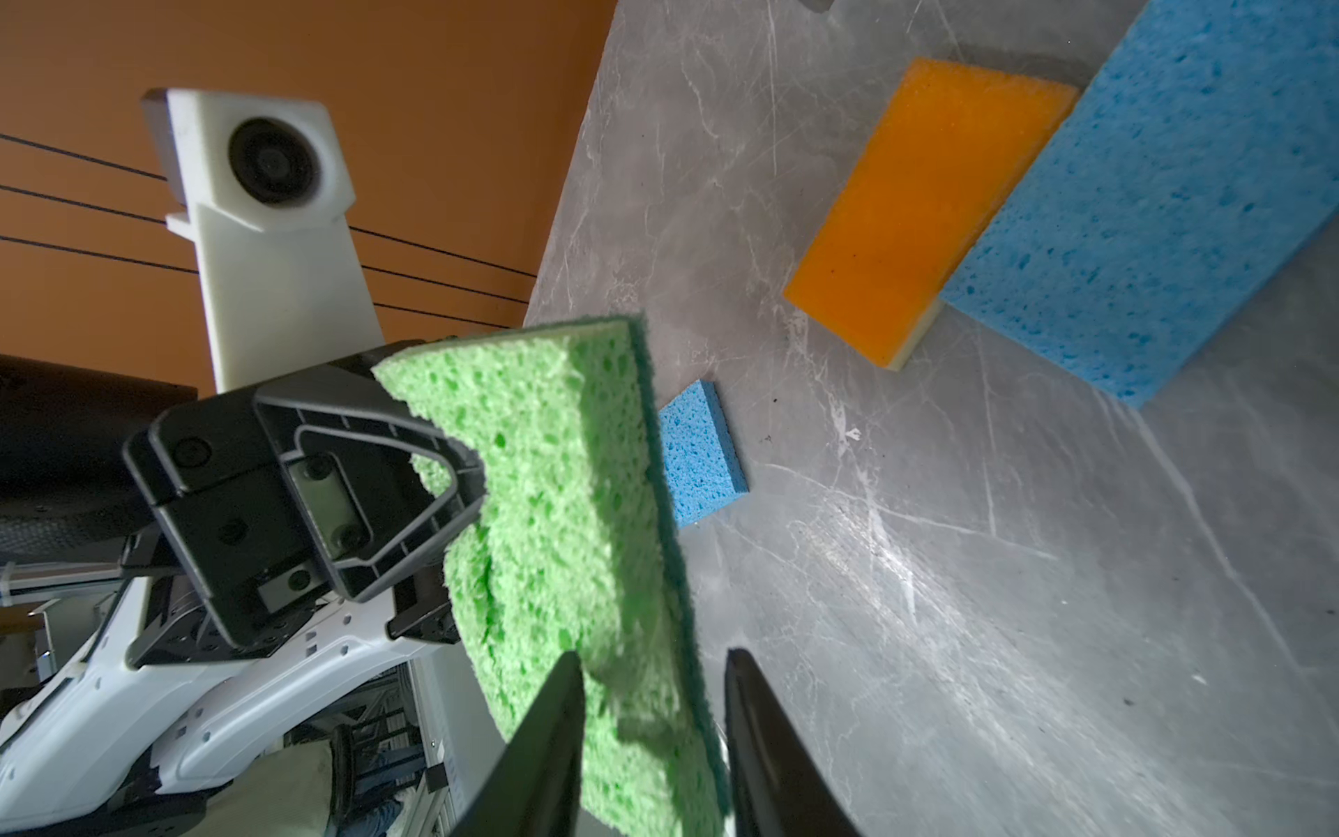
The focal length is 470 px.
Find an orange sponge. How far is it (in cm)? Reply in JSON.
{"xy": [964, 129], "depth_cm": 19.5}
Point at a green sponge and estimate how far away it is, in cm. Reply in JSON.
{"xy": [565, 570], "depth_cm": 9.1}
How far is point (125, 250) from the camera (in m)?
0.401
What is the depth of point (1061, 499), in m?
0.181
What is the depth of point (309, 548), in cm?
14.1
